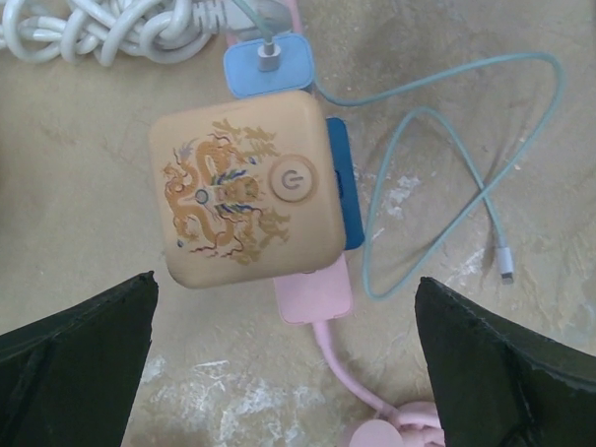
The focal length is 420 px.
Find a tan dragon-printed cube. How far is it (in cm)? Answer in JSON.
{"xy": [245, 187], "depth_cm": 12.8}
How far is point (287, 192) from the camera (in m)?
0.127
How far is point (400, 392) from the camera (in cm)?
27.6
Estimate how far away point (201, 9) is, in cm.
21.3
